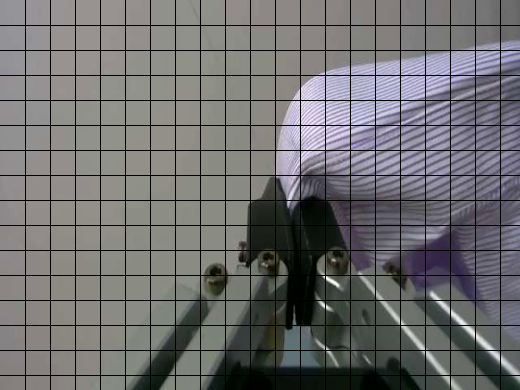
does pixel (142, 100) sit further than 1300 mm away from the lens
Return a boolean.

False

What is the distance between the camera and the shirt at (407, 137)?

Approximately 105 mm

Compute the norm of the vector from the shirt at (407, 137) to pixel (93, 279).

Approximately 789 mm

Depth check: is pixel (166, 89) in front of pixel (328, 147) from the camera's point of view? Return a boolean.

False

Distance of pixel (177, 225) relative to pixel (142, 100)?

Approximately 250 mm

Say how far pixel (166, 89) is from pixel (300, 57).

Approximately 330 mm

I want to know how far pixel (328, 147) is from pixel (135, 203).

Approximately 650 mm

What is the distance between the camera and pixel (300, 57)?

Approximately 650 mm

